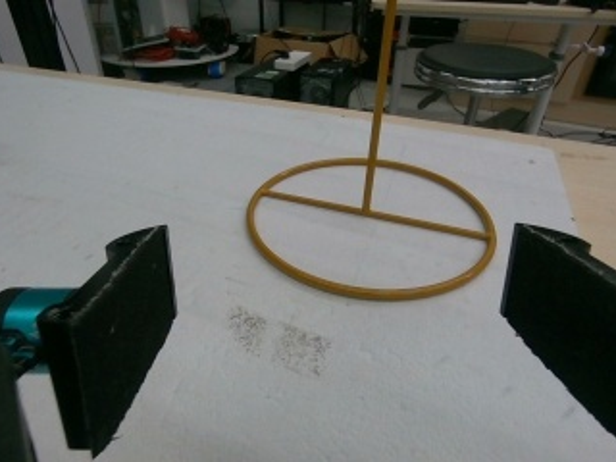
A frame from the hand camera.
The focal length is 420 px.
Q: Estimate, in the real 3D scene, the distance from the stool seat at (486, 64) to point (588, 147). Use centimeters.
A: ~59.8 cm.
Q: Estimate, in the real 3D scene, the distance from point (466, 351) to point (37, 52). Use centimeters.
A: ~137.6 cm.
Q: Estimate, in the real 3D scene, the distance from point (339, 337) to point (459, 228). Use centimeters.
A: ~11.9 cm.
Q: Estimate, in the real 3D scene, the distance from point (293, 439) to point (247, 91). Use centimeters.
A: ~161.5 cm.
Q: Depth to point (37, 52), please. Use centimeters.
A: ~113.8 cm.
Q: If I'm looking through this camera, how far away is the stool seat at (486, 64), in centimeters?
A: ~94.8 cm.
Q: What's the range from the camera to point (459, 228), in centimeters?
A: ~26.5 cm.
